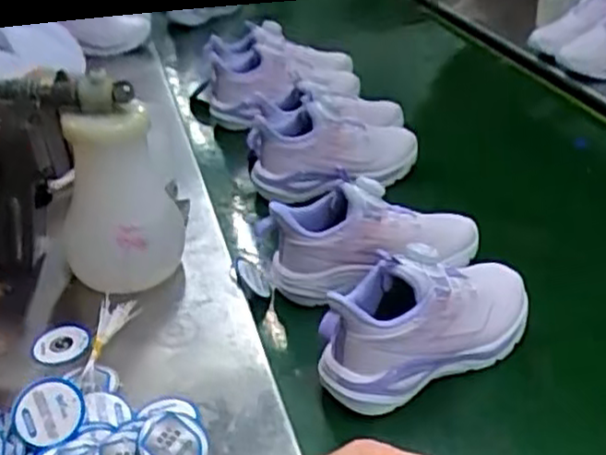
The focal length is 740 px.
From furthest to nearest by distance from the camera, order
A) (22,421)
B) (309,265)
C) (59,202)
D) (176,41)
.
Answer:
(176,41) > (59,202) > (309,265) > (22,421)

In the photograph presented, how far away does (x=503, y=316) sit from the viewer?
59.8 centimetres

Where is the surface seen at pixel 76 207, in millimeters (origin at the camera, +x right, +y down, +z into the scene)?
(-197, -18, 645)

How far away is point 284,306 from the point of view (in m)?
0.675

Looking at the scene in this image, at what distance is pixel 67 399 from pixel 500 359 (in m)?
0.337

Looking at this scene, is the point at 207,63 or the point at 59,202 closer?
the point at 59,202

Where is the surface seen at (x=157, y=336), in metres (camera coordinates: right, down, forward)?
(-0.120, 0.090, 0.608)

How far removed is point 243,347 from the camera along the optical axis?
60.7 cm

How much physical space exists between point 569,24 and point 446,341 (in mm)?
506

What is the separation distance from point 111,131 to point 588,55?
2.029ft

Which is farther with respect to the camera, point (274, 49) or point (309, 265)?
point (274, 49)

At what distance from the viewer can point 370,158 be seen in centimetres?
78.2

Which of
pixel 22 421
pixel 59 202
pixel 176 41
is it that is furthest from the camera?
pixel 176 41

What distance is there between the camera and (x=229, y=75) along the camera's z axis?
3.054 feet

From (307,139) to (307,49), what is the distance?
0.243m

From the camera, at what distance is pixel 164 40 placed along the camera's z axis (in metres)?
1.270

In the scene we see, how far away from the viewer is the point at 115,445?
482mm

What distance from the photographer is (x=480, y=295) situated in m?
0.588

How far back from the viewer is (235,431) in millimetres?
532

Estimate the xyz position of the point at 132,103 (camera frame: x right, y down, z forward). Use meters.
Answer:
(-0.139, -0.101, 0.604)

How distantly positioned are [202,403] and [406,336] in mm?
163

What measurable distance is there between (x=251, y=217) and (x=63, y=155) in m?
0.198

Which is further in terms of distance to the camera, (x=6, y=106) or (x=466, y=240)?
(x=466, y=240)
